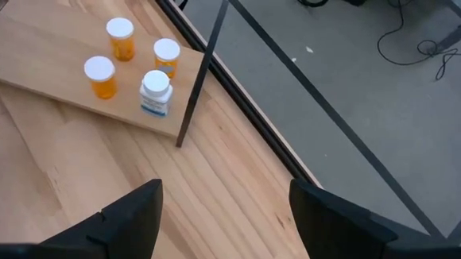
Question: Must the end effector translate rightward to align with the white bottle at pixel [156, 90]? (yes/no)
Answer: no

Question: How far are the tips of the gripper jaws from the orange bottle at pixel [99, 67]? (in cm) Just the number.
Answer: 37.4

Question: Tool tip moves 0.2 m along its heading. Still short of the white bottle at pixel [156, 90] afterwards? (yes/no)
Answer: yes

